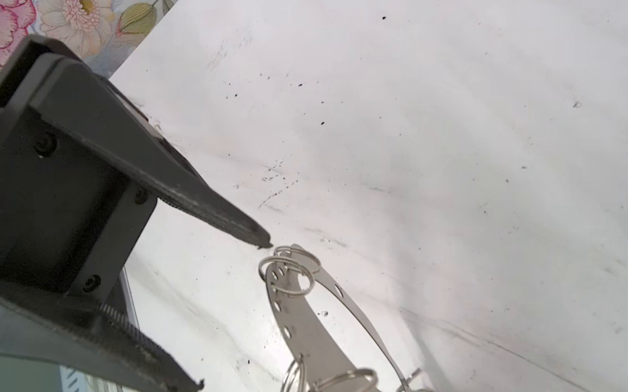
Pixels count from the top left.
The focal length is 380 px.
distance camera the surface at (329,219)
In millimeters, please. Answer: about 337 mm
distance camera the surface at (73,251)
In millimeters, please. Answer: about 145 mm
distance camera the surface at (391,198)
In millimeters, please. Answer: about 319 mm
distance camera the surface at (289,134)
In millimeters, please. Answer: about 392 mm
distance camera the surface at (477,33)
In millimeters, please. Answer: about 336 mm
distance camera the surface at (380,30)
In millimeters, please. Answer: about 384 mm
